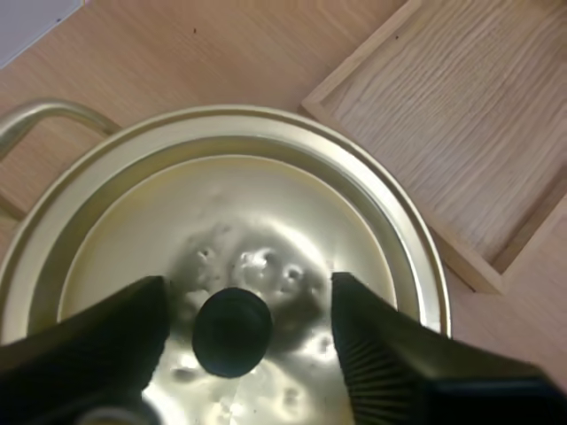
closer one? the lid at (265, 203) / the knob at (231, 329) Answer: knob
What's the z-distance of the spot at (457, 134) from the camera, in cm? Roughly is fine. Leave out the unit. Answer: 22
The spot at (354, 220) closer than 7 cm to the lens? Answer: no
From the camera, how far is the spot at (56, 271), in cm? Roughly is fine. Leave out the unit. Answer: 13
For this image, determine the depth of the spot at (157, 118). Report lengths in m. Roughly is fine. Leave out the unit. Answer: 0.14
